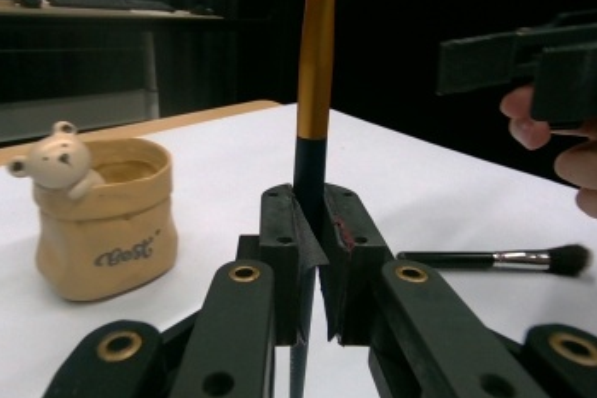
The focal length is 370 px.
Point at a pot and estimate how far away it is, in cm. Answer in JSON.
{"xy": [106, 219], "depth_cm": 19.7}
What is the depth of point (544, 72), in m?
0.131
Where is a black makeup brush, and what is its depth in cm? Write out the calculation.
Pixel: (505, 258)
Edges: (417, 260), (589, 260)
Size in pixels = 589 - 417 = 172 px
Real size ≈ 13.0 cm
Depth = focal length * real size / size in pixels = 370 * 13.0 / 172 = 28.0 cm
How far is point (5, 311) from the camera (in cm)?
21.0
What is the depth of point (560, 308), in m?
0.250
